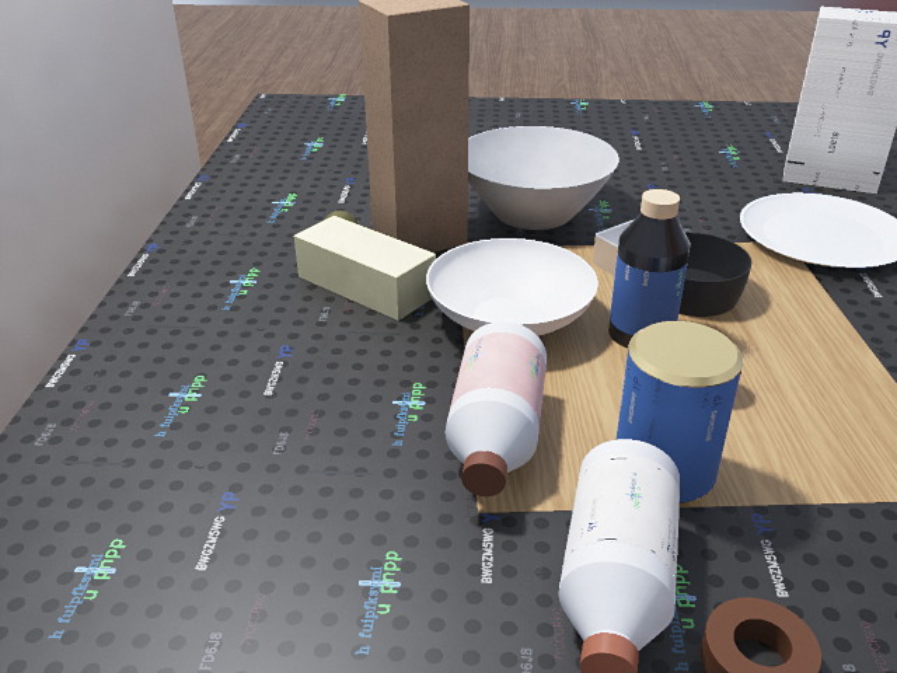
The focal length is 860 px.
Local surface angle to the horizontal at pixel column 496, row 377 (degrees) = 0 degrees
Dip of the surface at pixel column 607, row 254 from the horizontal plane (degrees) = 90 degrees
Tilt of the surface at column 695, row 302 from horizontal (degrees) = 81 degrees
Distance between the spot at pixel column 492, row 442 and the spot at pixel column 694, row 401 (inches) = 5.3 inches
